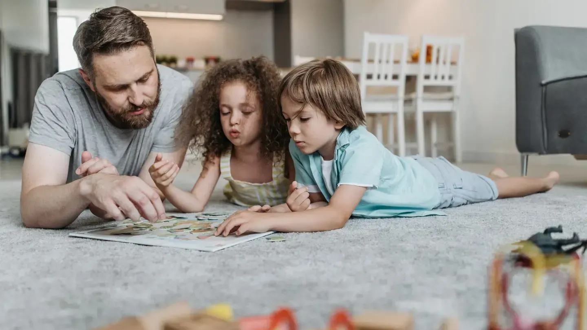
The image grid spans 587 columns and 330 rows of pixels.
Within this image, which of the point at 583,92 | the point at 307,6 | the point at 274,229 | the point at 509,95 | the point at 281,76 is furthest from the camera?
the point at 307,6

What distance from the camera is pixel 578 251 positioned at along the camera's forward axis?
95 cm

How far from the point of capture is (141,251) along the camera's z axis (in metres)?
1.03

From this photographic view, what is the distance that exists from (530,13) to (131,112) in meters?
3.26

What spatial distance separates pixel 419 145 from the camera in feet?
13.4

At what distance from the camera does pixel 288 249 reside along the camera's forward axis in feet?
3.38

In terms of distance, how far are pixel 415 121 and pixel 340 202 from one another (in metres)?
4.01

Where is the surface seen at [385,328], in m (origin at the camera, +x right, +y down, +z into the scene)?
(0.08, 0.14, 0.45)

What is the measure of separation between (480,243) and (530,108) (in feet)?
4.58

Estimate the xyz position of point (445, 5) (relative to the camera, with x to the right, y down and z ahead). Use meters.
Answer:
(1.34, -1.40, 4.58)

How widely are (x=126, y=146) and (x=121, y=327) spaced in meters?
1.15

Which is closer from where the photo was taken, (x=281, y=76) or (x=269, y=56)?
(x=281, y=76)

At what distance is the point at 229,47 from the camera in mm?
6711

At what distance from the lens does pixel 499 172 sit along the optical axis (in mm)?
2102

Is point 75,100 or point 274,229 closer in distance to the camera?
point 274,229

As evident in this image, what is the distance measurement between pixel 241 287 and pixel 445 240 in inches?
20.3

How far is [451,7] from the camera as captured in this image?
4504 mm

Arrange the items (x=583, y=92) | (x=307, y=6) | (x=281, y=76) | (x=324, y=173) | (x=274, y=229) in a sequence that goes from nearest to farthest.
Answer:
(x=274, y=229), (x=324, y=173), (x=281, y=76), (x=583, y=92), (x=307, y=6)

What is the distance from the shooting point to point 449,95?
420cm

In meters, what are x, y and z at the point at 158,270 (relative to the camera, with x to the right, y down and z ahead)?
(-0.23, 0.18, 0.89)

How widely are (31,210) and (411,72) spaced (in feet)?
11.2

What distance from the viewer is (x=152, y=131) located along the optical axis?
1568 mm

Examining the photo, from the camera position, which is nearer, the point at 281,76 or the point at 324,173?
the point at 324,173
